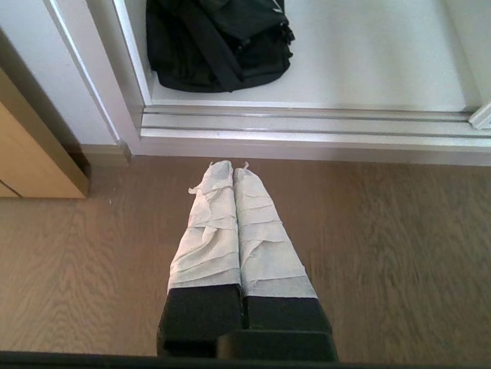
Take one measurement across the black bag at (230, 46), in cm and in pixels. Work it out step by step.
Real size ≈ 33.8 cm
Opposite edges: (147, 46), (288, 46)
Apparent size = 288 − 147 = 141 px
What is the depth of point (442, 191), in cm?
76.7
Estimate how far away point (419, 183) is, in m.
0.778
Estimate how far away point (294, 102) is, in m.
0.789
